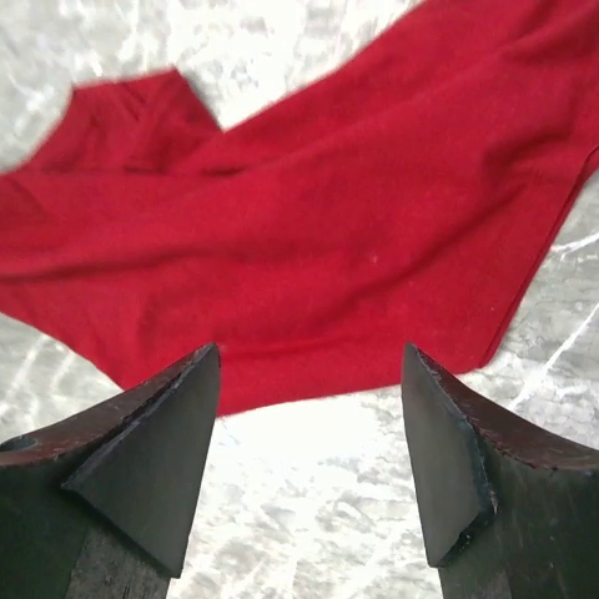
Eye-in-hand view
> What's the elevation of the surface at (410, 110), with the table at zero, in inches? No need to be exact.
1
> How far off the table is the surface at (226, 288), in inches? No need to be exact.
1
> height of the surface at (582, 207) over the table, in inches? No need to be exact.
0
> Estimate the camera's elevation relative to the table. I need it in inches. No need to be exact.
12
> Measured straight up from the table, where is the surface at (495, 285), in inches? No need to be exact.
0
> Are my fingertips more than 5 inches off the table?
yes
